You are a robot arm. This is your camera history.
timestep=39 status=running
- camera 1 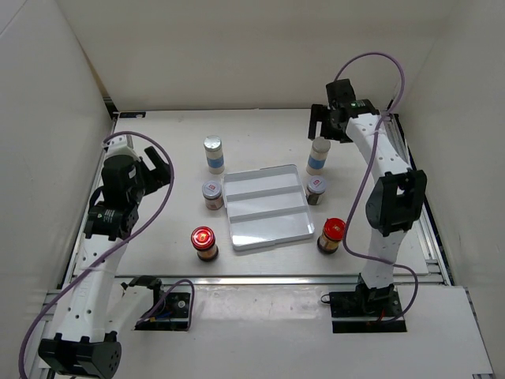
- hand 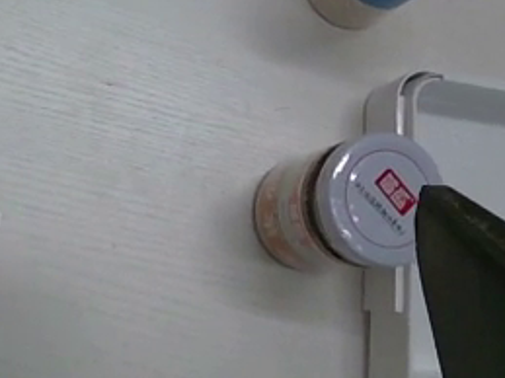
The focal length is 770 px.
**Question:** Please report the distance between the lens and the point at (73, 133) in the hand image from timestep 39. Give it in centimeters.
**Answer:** 39.6 centimeters.

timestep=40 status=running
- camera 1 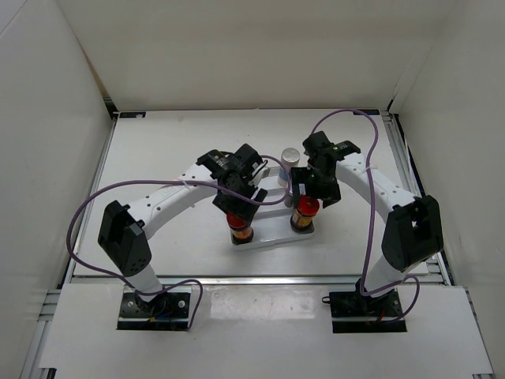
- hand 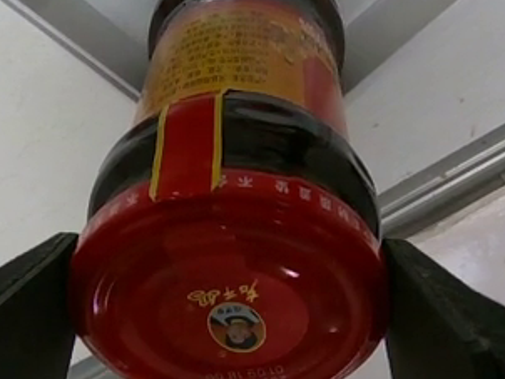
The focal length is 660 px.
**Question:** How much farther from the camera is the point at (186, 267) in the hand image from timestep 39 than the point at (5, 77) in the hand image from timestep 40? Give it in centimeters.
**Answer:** 14.7 centimeters.

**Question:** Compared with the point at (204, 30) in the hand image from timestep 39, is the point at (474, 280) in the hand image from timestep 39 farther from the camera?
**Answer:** No.

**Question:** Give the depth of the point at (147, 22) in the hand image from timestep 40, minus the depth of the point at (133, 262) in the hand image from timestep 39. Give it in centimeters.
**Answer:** -15.1 centimeters.

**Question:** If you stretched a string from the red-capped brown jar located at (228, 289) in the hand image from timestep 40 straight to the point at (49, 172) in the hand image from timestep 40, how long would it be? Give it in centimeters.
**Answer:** 19.4 centimeters.

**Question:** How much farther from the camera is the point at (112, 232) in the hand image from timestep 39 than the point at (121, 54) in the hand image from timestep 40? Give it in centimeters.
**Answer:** 15.6 centimeters.

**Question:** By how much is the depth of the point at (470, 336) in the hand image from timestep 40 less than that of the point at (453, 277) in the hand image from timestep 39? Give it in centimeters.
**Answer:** 3.9 centimeters.

